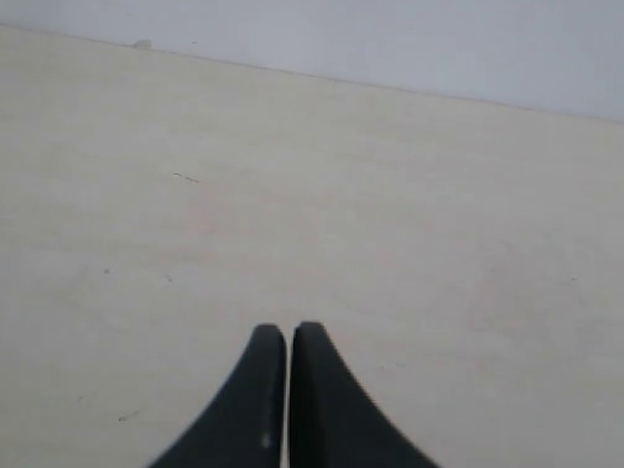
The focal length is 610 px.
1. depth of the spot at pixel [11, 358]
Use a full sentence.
The camera sees the spot at pixel [11, 358] at a depth of 0.319 m.
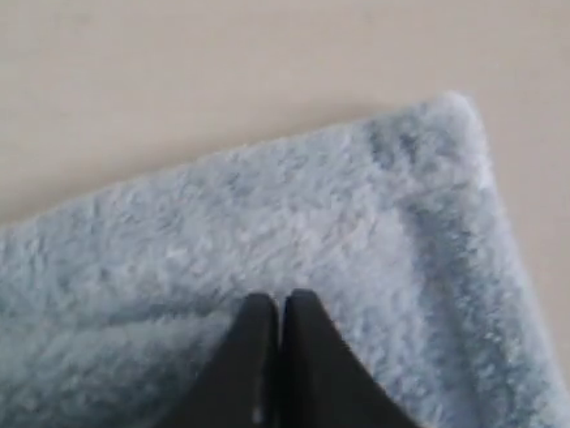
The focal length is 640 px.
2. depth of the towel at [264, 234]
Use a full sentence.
The camera sees the towel at [264, 234] at a depth of 0.132 m.
